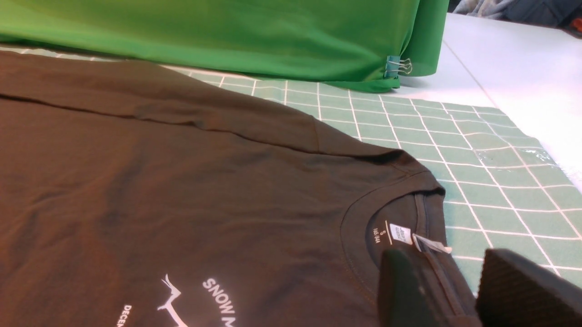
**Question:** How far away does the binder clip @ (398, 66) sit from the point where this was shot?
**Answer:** 63.3 centimetres

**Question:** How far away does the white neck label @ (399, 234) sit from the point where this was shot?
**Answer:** 37.0 centimetres

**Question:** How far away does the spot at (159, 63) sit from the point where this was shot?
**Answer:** 62.7 centimetres

